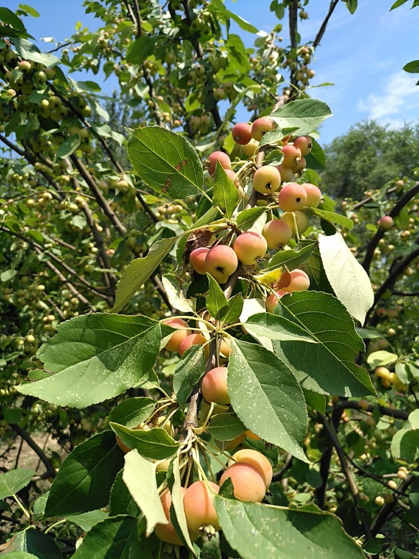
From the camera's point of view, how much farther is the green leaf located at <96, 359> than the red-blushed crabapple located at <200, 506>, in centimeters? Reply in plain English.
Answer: 5.2 centimeters more distance.
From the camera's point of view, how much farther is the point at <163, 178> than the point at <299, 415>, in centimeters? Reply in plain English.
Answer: 10.3 centimeters more distance.
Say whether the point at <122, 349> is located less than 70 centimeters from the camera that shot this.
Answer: Yes
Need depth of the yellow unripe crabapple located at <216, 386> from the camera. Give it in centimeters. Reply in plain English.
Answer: That's 31.4 centimeters.
